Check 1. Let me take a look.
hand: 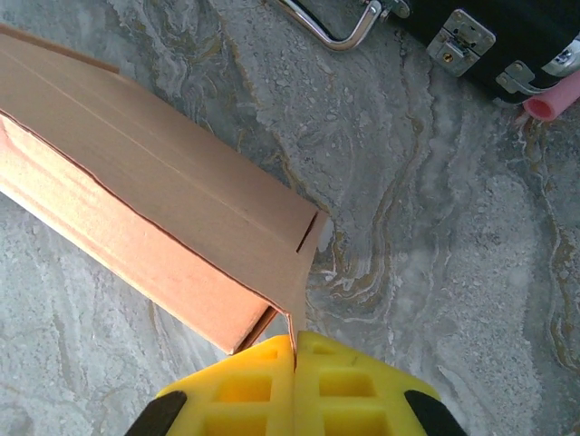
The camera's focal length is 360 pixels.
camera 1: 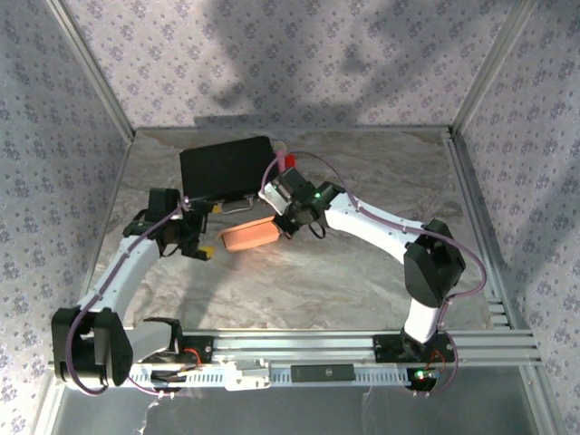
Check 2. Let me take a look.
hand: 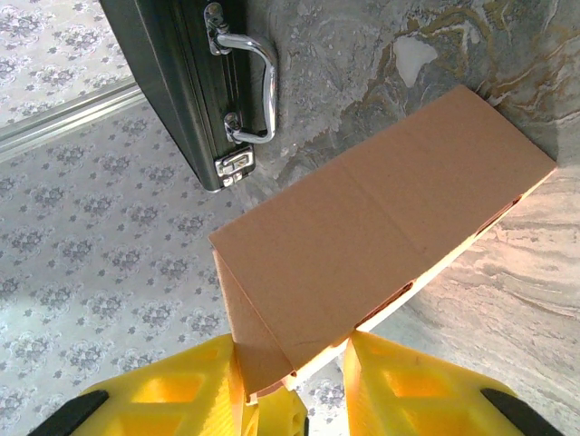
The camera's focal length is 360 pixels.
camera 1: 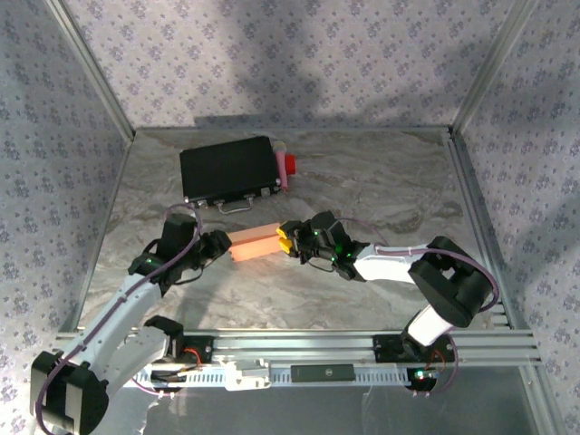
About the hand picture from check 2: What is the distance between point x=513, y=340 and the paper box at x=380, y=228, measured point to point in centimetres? 12.6 cm
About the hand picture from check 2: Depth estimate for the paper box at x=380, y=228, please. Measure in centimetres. 9.4 cm
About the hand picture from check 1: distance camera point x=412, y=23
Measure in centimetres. 20.5 cm
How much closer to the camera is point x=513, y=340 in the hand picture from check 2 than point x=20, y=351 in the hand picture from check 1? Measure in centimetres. 4.0 cm
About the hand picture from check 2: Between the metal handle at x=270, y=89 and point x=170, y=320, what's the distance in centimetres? 50.7 cm
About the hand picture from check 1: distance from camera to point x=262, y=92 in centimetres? 22.4 cm
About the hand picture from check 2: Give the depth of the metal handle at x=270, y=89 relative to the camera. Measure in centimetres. 25.0 cm
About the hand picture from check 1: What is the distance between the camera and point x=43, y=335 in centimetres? 21.1 cm
